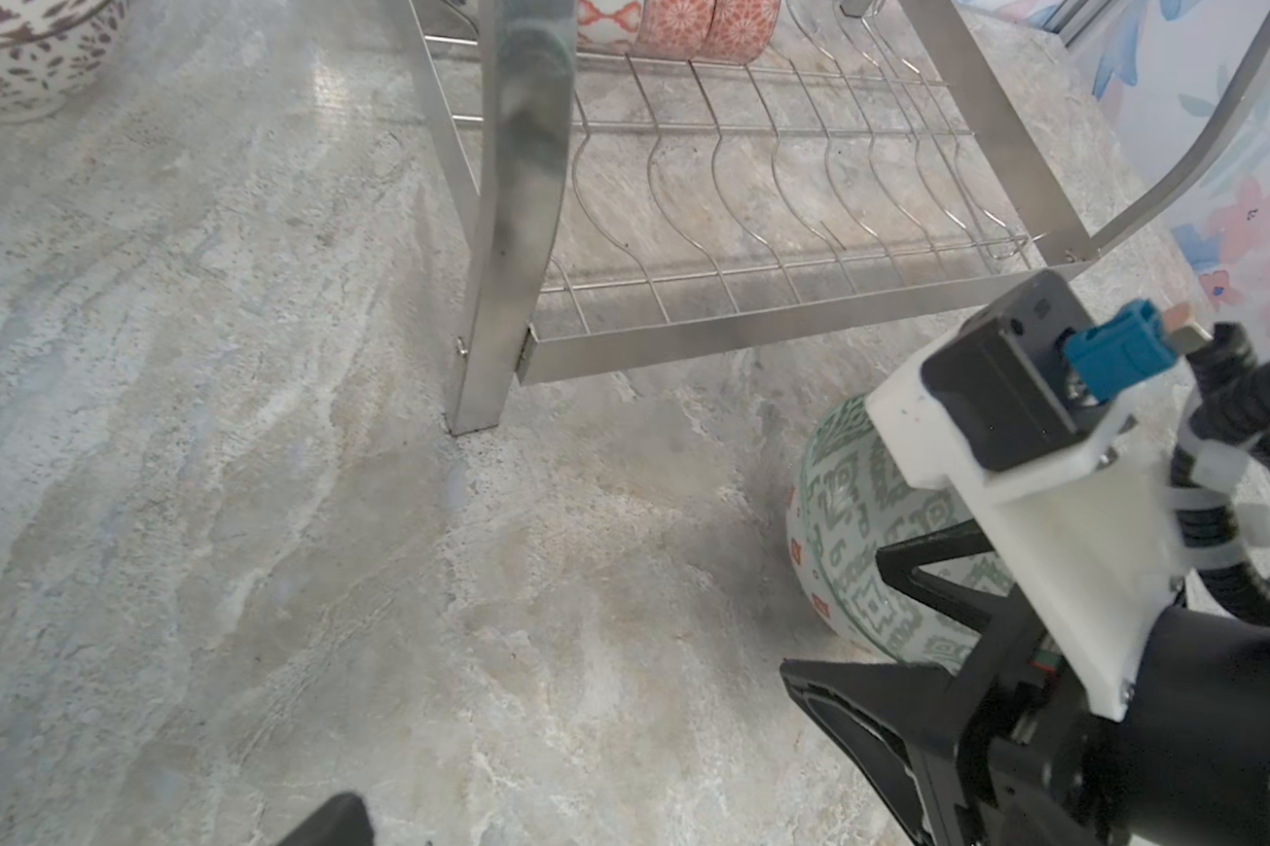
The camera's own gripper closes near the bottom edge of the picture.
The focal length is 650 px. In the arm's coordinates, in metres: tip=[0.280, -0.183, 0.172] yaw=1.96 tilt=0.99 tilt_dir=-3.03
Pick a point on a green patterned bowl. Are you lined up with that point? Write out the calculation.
Green patterned bowl: at (855, 508)
Spot straight below the gripper: (509, 816)
Error right in the image ≈ 0.113 m
Error up in the image ≈ 0.099 m
Image right, in the arm's axes = (cos(yaw), sin(yaw)) = (cos(1.96), sin(1.96)) = (-0.379, 0.925)
Image up, in the arm's axes = (-sin(yaw), cos(yaw)) = (-0.925, -0.379)
Move = error right · image right + error up · image up = 0.113 · (-0.379, 0.925) + 0.099 · (-0.925, -0.379) = (-0.134, 0.067) m
Goal = tip + move = (0.280, -0.183) + (-0.134, 0.067) = (0.146, -0.116) m
Length of the move = √((-0.134)² + 0.067²) = 0.150 m
Lined up (within 0.02 m)? 0.150 ≥ 0.02, so no
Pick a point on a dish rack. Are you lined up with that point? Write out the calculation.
Dish rack: at (829, 188)
Spot straight below the gripper: (509, 816)
Error right in the image ≈ 0.167 m
Error up in the image ≈ 0.340 m
Image right, in the arm's axes = (cos(yaw), sin(yaw)) = (cos(1.96), sin(1.96)) = (-0.379, 0.925)
Image up, in the arm's axes = (-sin(yaw), cos(yaw)) = (-0.925, -0.379)
Move = error right · image right + error up · image up = 0.167 · (-0.379, 0.925) + 0.340 · (-0.925, -0.379) = (-0.378, 0.026) m
Goal = tip + move = (0.280, -0.183) + (-0.378, 0.026) = (-0.098, -0.157) m
Length of the move = √((-0.378)² + 0.026²) = 0.379 m
Lined up (within 0.02 m)? 0.379 ≥ 0.02, so no
